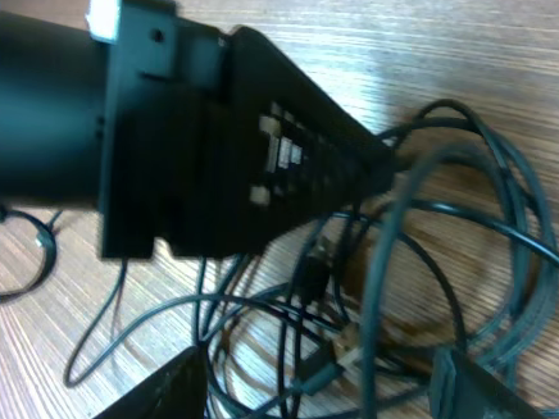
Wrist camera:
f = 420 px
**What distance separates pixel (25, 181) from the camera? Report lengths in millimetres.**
roughly 118 millimetres

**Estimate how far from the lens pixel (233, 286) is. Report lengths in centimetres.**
roughly 23.2 centimetres

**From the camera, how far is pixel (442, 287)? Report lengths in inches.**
roughly 6.2 inches

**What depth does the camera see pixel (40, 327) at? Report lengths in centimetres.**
roughly 34.6 centimetres

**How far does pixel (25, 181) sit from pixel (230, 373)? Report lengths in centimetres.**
roughly 14.4 centimetres

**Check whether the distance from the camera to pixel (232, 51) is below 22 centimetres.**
yes

